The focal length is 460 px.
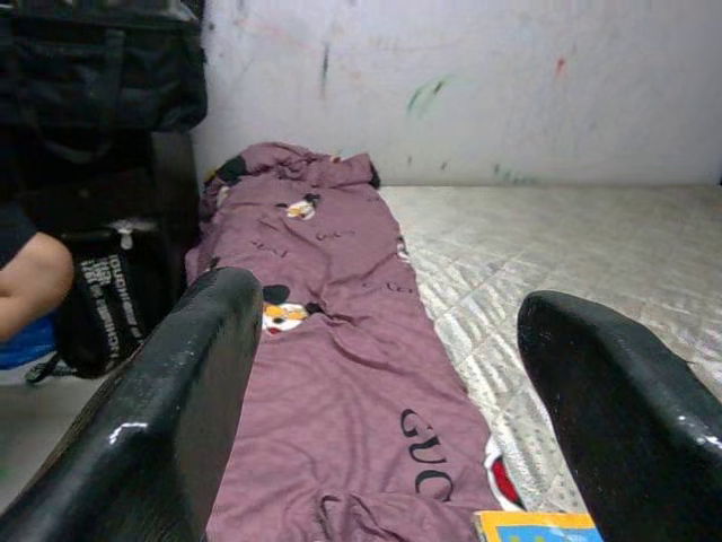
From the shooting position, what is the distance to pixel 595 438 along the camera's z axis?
0.241 feet

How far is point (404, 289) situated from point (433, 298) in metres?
0.06

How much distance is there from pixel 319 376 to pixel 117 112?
2.270ft

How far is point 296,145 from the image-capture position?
1426 millimetres

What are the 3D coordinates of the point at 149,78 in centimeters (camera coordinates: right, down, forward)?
(-42.8, -38.9, 92.4)

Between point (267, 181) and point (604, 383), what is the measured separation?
129.2 centimetres

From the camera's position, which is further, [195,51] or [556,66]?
[556,66]

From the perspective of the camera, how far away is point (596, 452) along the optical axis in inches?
2.90

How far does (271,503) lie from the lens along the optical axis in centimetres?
47.8

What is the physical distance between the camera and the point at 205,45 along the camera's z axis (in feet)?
4.16

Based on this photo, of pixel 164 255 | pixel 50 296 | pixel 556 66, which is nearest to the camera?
pixel 50 296

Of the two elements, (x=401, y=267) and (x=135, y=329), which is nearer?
(x=401, y=267)

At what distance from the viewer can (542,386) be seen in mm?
96

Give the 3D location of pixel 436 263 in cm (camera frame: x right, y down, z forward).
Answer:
(16.6, -1.6, 102.9)

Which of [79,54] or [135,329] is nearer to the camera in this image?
[79,54]

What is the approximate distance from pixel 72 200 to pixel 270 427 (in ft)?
2.56

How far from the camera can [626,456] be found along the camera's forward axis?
6.5 cm

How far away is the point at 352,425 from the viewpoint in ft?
1.91

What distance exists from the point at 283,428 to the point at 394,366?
184mm

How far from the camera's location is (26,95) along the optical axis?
88.8 centimetres

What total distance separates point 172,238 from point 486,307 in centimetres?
78.9

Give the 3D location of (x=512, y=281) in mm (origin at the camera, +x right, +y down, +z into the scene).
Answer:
(319, 23, 968)

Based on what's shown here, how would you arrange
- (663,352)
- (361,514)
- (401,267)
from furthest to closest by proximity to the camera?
1. (401,267)
2. (361,514)
3. (663,352)
